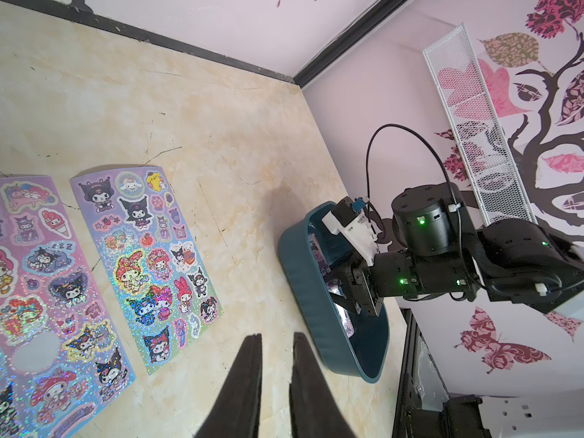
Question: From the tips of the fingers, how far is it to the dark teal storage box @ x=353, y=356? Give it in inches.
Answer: About 11.1 inches

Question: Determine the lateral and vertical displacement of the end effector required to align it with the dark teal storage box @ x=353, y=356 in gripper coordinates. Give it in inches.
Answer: Right: 4.2 inches, then down: 8.6 inches

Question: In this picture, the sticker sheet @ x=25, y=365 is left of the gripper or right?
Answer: Left

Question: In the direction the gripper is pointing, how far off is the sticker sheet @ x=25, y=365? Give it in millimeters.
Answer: About 33 millimeters

